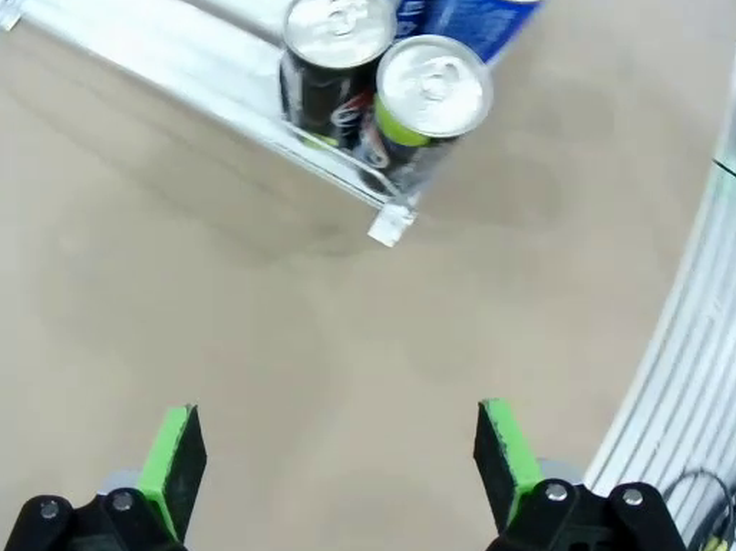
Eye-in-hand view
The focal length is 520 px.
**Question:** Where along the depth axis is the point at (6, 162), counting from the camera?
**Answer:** 0.312 metres.

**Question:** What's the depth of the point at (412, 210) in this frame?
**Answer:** 0.336 metres.

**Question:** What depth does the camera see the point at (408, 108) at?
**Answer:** 0.221 metres.

